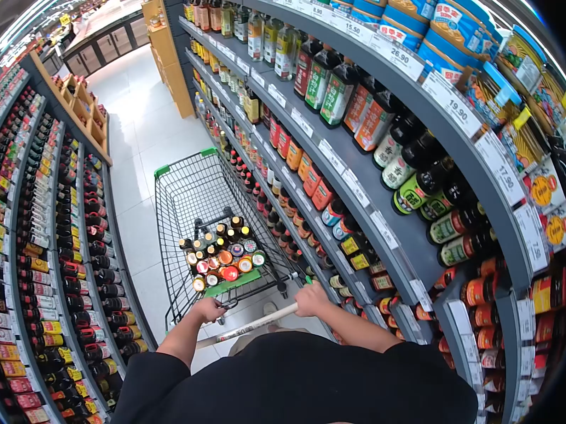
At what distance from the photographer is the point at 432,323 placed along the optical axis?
49.9 centimetres

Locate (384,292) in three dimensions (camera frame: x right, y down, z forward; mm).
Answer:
(406, 317, 751)

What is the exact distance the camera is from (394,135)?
46.9cm

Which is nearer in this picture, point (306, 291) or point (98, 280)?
point (306, 291)

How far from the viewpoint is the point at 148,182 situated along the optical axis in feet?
5.902

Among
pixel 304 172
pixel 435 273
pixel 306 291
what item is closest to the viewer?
pixel 435 273

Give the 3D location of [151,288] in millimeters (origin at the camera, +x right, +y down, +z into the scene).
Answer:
(-1065, 646, 1478)

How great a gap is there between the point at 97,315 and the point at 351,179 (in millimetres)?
1482

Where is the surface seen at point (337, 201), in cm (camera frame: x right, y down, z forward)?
(18.2, -3.4, 71.0)

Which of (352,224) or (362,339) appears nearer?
(362,339)

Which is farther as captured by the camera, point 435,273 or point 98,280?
point 98,280

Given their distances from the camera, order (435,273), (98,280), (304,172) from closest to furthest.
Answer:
1. (435,273)
2. (304,172)
3. (98,280)

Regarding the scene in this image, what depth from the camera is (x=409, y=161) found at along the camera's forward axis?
1.428 feet

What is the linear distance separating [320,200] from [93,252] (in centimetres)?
156.1

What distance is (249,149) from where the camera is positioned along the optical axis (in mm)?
1272

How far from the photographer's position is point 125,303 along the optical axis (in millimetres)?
1192

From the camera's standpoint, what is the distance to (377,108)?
444 mm

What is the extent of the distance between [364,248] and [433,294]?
29.0 cm

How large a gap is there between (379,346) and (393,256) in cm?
21.7

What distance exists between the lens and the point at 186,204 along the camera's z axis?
4.013 ft

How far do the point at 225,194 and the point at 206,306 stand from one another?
0.797 meters

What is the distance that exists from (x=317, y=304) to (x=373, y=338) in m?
0.223

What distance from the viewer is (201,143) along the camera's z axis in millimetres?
2179
